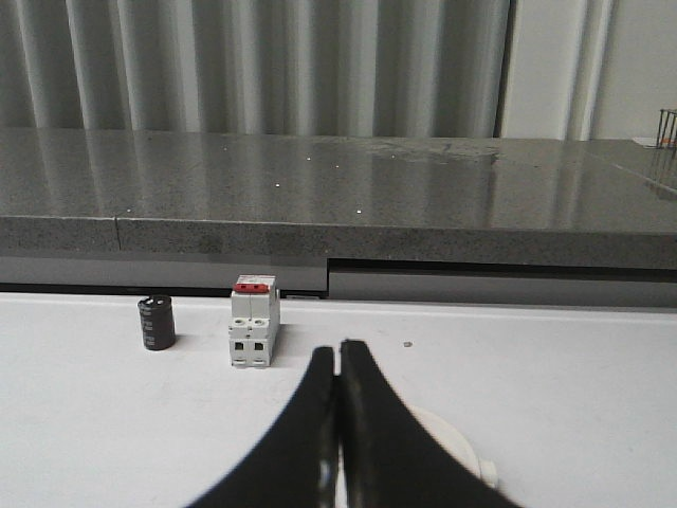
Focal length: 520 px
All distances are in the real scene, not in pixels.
Report the point-to-point distance between pixel (392, 416) and pixel (531, 382). Reply in plain English. Straight line: 42.2 cm.
Camera-to-pixel (368, 380) range? Reply in plain English. About 9.4 cm.
What's the camera's distance to pixel (392, 416)? Reply in plain English. I'd estimate 8.2 cm.
From pixel (41, 16), how far is pixel (368, 380)? Reply in plain English. 126.0 cm or so.
Pixel (49, 130) is how far from the camera? Reply in plain English. Its depth is about 110.3 cm.
